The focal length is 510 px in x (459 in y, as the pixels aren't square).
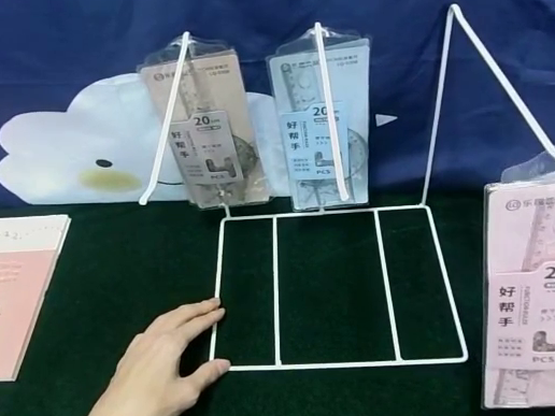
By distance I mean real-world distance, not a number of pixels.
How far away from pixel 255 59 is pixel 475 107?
230 millimetres

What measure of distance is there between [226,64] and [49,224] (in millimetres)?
402

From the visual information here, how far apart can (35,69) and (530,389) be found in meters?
0.51

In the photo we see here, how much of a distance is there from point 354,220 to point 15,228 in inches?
17.93

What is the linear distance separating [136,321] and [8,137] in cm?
27.6

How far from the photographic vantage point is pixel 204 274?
2.016 ft

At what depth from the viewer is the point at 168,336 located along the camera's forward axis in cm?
49.8

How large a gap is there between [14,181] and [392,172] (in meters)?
0.48

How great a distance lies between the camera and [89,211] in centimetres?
72.1

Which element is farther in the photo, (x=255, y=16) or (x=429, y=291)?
(x=429, y=291)

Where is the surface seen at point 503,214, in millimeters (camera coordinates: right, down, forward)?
(129, 4, 294)

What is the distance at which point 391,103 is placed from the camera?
53.8 cm

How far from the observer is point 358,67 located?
440 mm

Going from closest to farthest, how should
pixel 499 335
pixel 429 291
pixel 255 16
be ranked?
pixel 499 335 < pixel 255 16 < pixel 429 291

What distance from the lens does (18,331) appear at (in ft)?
1.93

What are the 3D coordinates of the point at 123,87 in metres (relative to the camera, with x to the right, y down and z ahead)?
(-0.144, -0.125, 0.477)

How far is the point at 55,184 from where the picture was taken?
663 millimetres

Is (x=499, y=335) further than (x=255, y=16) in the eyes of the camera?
No

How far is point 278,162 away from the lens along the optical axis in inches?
24.17

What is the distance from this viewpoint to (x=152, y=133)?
534mm

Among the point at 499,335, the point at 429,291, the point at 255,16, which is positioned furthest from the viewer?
the point at 429,291

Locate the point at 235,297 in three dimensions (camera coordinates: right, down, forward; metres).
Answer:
(-0.048, 0.113, 0.590)
